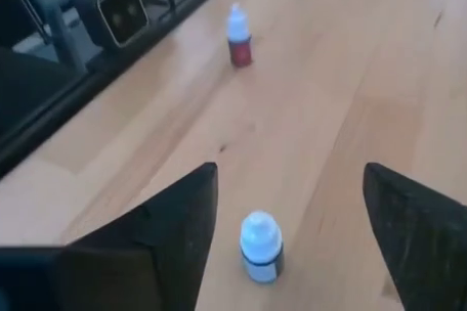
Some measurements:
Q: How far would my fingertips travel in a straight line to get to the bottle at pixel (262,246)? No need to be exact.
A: about 4 centimeters
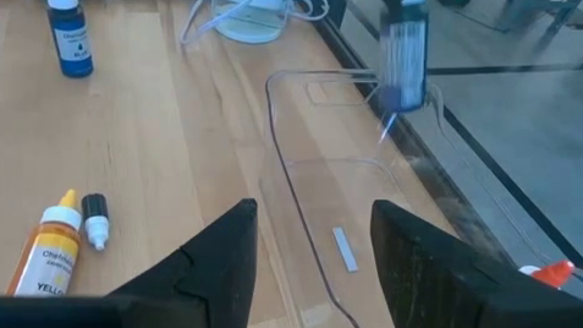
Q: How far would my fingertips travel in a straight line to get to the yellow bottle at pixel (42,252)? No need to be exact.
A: about 24 centimeters
